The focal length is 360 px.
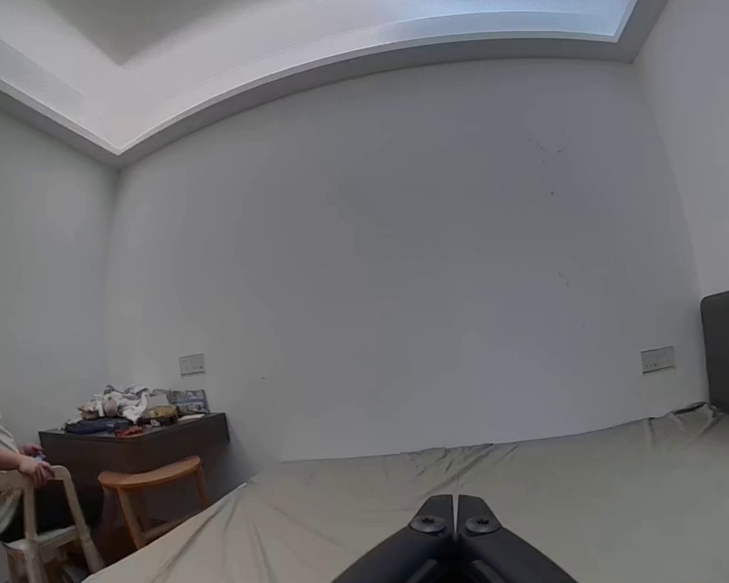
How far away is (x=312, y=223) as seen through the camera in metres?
1.650

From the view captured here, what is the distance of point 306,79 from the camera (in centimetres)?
173.1

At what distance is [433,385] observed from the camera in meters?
1.393

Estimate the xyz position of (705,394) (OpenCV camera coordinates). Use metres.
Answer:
(1.482, 0.424, 1.036)

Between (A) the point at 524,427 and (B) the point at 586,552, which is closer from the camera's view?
(B) the point at 586,552

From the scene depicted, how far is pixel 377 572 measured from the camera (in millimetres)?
62

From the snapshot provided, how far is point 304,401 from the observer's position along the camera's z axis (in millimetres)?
1535

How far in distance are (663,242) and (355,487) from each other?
1626mm

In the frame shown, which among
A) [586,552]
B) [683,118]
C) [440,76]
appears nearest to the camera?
[586,552]

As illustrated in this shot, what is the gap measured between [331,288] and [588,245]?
1.118 metres

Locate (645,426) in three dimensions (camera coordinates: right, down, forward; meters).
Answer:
(1.066, 0.510, 1.019)

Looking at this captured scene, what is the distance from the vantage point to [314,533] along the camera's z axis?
0.773 meters

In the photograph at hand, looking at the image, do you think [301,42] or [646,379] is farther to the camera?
[301,42]

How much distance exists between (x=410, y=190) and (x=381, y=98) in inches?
22.07

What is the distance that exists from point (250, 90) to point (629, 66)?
6.699ft

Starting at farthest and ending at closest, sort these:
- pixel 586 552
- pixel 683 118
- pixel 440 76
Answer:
pixel 440 76 > pixel 683 118 > pixel 586 552

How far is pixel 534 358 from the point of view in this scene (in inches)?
51.10

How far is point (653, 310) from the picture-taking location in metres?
1.180

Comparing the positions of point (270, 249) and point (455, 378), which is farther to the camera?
point (270, 249)

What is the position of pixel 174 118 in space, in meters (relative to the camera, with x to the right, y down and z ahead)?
(-1.175, -1.026, 1.866)

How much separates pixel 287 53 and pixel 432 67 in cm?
81.3

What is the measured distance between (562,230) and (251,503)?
1573 millimetres

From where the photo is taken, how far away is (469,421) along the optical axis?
1330mm
